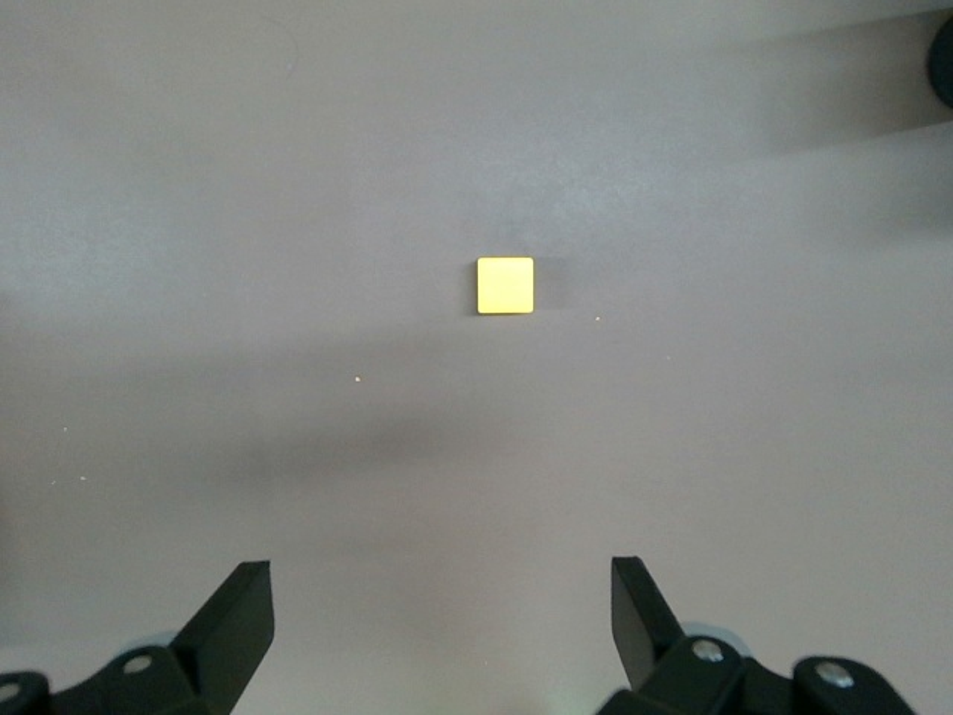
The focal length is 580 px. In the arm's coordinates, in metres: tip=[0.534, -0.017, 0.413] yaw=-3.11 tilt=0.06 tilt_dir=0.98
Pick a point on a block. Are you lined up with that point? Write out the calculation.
Block: pixel (505, 285)
Going straight down, the gripper lands at: (479, 351)
Error right in the picture ≈ 0.025 m
Error up in the picture ≈ 0.066 m
Picture right, in the arm's axes = (cos(yaw), sin(yaw)) = (cos(-3.11), sin(-3.11)) = (-1.000, -0.032)
Picture up, in the arm's axes = (-sin(yaw), cos(yaw)) = (0.032, -1.000)
Move = error right × picture right + error up × picture up = 0.025 × (-1.000, -0.032) + 0.066 × (0.032, -1.000) = (-0.023, -0.067) m
New position = tip + move = (0.534, -0.017) + (-0.023, -0.067) = (0.511, -0.084) m
Length of the move = √((-0.023)² + (-0.067)²) = 0.071 m
Lined up (within 0.02 m)? 0.071 ≥ 0.02, so no
